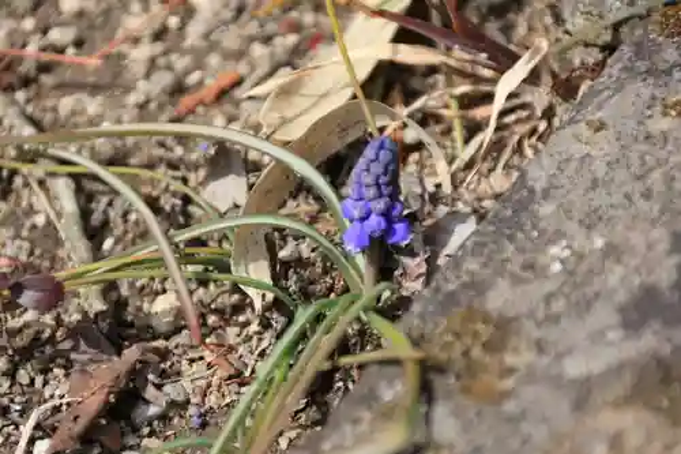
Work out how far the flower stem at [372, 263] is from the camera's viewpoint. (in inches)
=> 12.7 inches
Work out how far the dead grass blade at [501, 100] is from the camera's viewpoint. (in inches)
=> 14.0 inches
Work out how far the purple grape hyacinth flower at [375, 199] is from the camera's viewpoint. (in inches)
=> 12.1 inches
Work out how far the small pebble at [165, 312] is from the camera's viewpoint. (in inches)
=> 14.1 inches
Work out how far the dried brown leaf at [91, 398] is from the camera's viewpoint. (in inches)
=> 13.7 inches
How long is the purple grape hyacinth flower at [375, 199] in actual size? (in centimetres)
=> 2.4 centimetres
